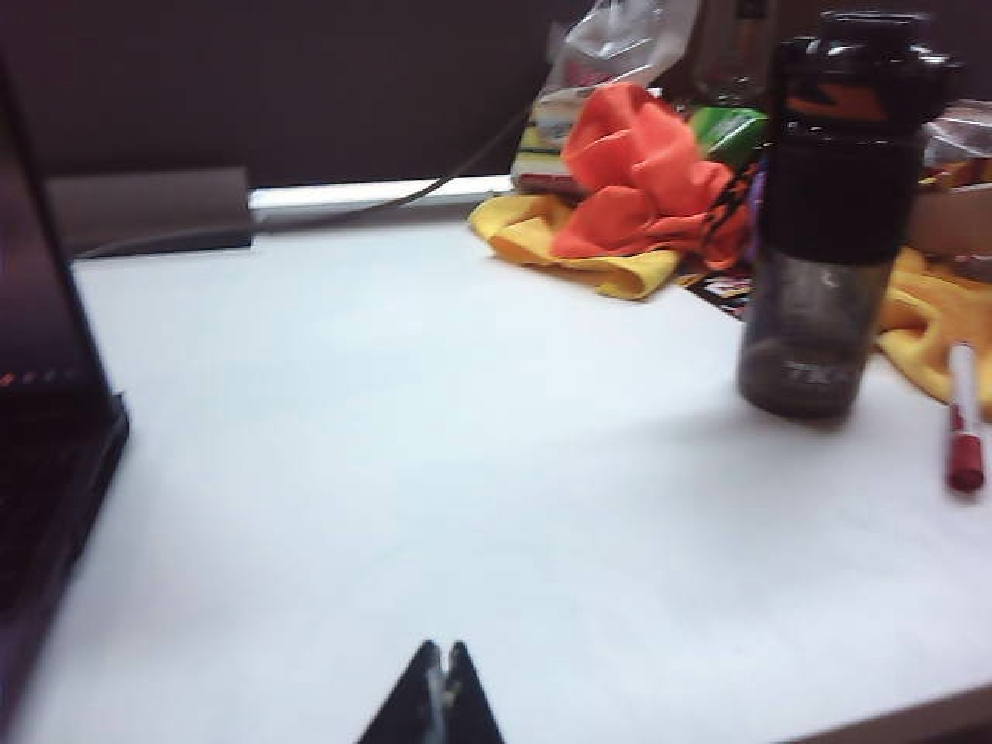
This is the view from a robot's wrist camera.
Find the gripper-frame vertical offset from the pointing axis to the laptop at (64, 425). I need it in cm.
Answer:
13.2 down
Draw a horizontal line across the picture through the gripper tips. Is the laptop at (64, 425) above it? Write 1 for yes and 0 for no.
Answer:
1
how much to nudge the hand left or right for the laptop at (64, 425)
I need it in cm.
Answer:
22.1 left
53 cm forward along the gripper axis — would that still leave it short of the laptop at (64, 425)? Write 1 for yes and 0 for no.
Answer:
0
